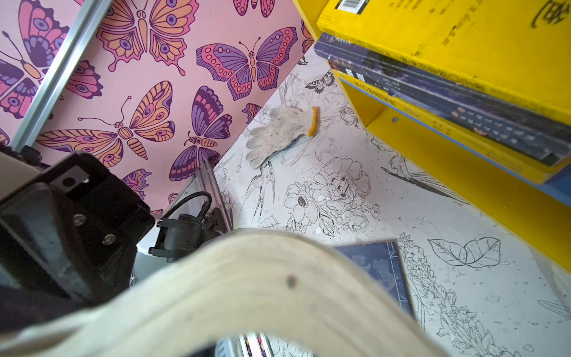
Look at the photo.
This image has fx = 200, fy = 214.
Query: To drag the yellow cover at [494, 45] toward the middle of the image, which side of it do you hold, left or right?
Result: left
Query: Of the two upright gridlines in a rule-of-thirds overlay, which one, right or left, is closer to the navy book at [375, 257]?
Result: right
